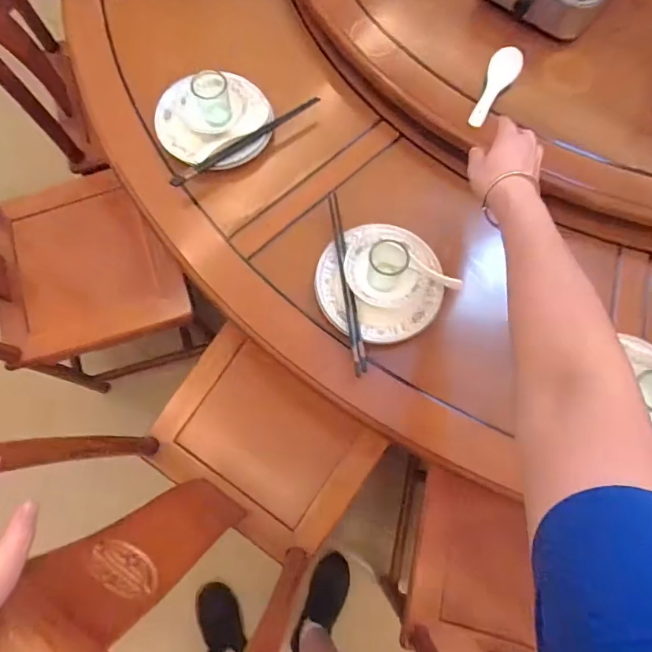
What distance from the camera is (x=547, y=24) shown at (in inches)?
26.24

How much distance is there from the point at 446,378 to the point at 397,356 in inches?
4.20

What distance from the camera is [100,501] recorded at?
0.94 metres

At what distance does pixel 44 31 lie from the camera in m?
1.06

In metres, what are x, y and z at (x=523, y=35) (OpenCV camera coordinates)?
(0.301, -0.444, 0.694)

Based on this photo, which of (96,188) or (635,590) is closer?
(635,590)

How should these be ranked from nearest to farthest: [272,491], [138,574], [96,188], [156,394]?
[138,574]
[272,491]
[96,188]
[156,394]

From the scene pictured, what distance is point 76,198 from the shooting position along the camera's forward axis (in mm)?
1081

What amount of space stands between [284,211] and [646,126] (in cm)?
55.7

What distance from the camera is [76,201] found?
42.58 inches

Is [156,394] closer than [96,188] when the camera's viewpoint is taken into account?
No

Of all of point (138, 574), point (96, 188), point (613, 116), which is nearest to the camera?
point (138, 574)

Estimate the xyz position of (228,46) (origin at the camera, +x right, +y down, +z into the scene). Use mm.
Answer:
(-162, -465, 758)

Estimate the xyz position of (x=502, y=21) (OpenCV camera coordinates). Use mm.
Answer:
(272, -468, 699)

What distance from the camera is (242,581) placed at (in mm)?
1123

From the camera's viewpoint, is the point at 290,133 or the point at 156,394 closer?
the point at 290,133

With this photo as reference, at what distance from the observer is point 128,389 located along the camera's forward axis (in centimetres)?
124.7

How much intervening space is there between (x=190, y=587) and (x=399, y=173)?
1.06m

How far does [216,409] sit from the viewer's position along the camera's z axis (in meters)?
0.93

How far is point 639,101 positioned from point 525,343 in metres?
0.55

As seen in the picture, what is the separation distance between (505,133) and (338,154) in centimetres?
26.8

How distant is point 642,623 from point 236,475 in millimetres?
785

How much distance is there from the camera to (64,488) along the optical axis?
0.89 m
